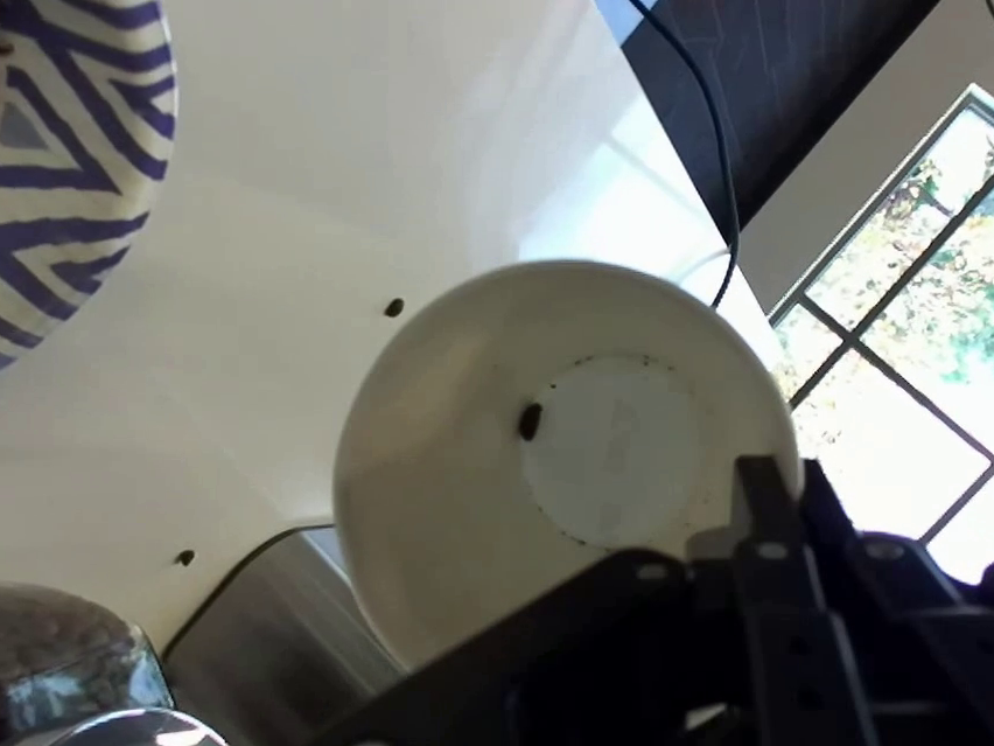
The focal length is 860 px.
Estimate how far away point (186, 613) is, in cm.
49.0
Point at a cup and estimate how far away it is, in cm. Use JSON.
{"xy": [450, 489], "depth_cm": 19.6}
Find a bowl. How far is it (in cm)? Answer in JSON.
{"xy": [88, 152], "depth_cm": 20.2}
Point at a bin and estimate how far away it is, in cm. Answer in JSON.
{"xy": [267, 636], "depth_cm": 50.0}
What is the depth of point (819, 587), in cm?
11.6
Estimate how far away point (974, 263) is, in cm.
372.9
